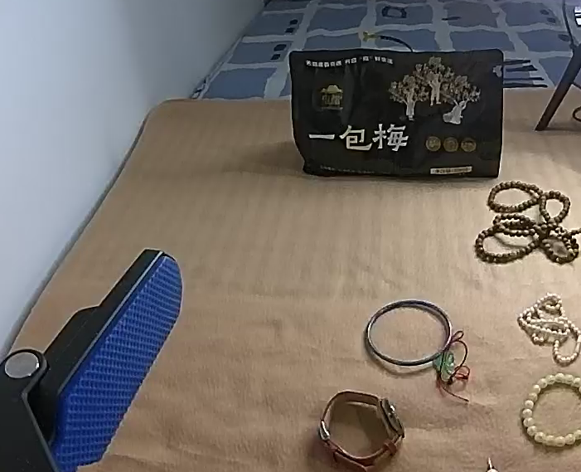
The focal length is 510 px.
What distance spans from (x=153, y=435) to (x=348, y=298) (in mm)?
210

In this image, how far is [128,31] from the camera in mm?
670

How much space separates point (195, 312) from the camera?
1.538 feet

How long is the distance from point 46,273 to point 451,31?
85.8 centimetres

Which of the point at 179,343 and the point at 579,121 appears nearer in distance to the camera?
the point at 179,343

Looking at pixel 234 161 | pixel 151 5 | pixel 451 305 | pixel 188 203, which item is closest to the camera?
pixel 451 305

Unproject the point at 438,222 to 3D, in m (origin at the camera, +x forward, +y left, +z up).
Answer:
(0.512, -0.151, 0.012)

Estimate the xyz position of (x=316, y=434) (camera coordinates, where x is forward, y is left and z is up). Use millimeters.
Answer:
(364, -13, -150)

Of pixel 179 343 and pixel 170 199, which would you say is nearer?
pixel 179 343

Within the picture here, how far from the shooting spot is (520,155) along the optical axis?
571mm

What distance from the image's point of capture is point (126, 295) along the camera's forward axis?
0.10 meters

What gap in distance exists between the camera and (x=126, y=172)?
0.66 m

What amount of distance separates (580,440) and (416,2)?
1.08 meters

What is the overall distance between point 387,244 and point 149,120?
435mm

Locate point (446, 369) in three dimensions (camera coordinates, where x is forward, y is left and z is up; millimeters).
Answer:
(382, -117, -109)

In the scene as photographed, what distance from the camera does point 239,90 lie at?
857 mm

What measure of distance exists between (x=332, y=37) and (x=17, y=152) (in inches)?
27.86

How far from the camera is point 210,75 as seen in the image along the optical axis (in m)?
0.93

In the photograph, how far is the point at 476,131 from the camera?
519mm

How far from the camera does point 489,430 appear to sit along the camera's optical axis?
33.4cm

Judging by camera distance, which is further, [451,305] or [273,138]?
[273,138]

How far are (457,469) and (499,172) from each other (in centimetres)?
35.9

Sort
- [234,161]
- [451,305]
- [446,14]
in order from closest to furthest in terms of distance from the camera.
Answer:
[451,305] → [234,161] → [446,14]
